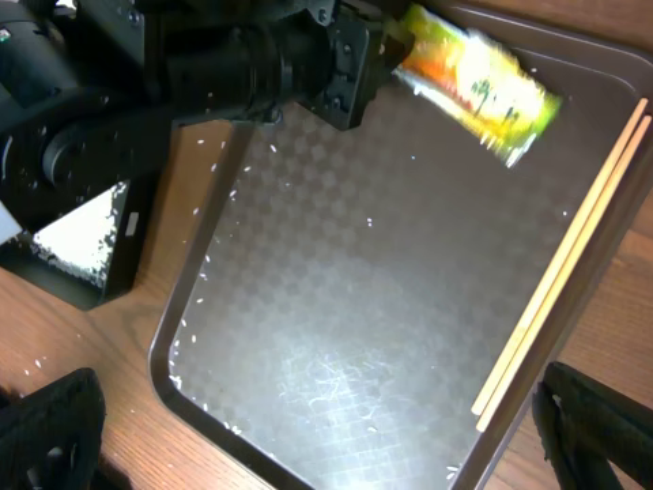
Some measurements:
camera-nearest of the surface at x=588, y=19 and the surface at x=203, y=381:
the surface at x=588, y=19
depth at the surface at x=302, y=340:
37.7 cm
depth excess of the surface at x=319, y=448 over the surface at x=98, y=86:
20.3 cm
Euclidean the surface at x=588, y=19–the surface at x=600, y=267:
16.9 cm
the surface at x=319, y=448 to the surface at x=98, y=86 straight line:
32.2 cm
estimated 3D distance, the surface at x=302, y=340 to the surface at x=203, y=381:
11.2 cm
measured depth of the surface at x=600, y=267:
30.2 cm
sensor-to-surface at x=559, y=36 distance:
30.3 cm
